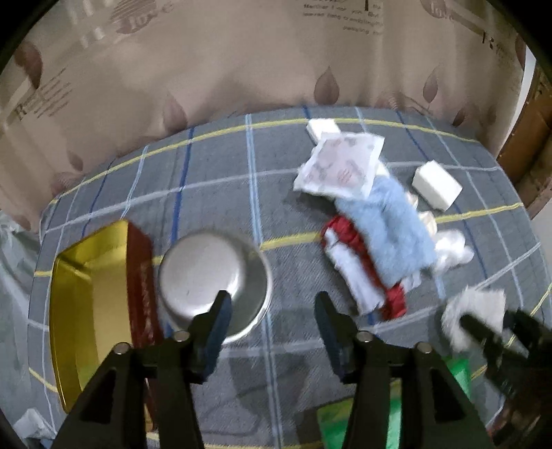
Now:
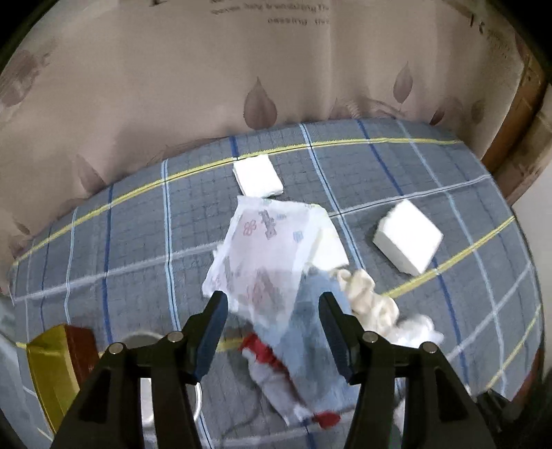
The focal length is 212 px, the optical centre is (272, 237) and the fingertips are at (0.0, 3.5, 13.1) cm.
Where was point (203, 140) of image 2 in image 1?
[280, 105]
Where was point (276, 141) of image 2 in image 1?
[338, 113]
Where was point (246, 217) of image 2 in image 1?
[330, 140]
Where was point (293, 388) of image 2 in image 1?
[370, 264]
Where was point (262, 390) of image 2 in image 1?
[340, 272]
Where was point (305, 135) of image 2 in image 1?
[358, 113]
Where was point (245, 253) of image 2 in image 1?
[334, 155]
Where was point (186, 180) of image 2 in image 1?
[266, 129]
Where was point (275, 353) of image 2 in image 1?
[358, 224]
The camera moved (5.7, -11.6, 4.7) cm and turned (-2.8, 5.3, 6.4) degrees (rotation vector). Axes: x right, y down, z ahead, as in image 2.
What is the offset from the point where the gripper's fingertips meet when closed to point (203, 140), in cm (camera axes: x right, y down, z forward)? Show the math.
Same point in image 1: (280, 105)
Lens distortion: too large to triangulate
Depth ~ 27.3 cm
Right of the camera ~ -10.0 cm
Down from the camera ~ -14.1 cm
Offset = (right, down, depth) - fingertips = (-10.0, -14.1, 27.3) - (0.0, 3.5, 13.1) = (-10.0, -17.6, 14.2) cm
Is that point where the fingertips would close? no
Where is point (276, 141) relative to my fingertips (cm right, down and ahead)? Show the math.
Same point in image 1: (338, 113)
Lens distortion: too large to triangulate
Depth ~ 27.6 cm
Right of the camera ~ 0.7 cm
Down from the camera ~ -13.5 cm
Offset = (right, down, depth) - fingertips = (0.7, -13.5, 27.6) - (0.0, 3.5, 13.1) = (0.7, -17.0, 14.5) cm
Is that point where the fingertips would close? no
